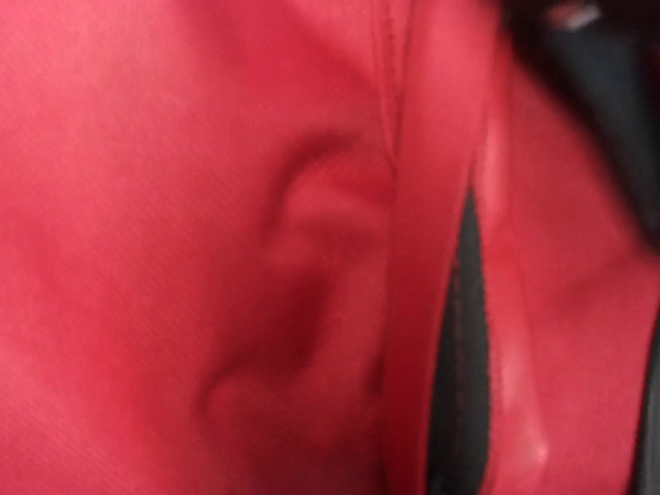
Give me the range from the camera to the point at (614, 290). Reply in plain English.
The point at (614, 290) appears at a camera distance of 6.3 inches.

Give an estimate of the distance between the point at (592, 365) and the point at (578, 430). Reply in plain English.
The point at (578, 430) lies at a distance from the point at (592, 365) of about 0.8 inches.

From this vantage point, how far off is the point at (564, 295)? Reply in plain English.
The distance between the lens and the point at (564, 295) is 6.3 inches.

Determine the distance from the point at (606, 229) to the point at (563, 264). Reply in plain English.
The straight-line distance between the point at (606, 229) and the point at (563, 264) is 0.8 inches.

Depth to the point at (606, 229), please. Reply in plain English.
The point at (606, 229) is at a depth of 6.6 inches.

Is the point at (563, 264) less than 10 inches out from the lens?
Yes

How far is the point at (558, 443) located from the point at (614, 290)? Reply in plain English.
Between the point at (558, 443) and the point at (614, 290), the distance is 2.1 inches.

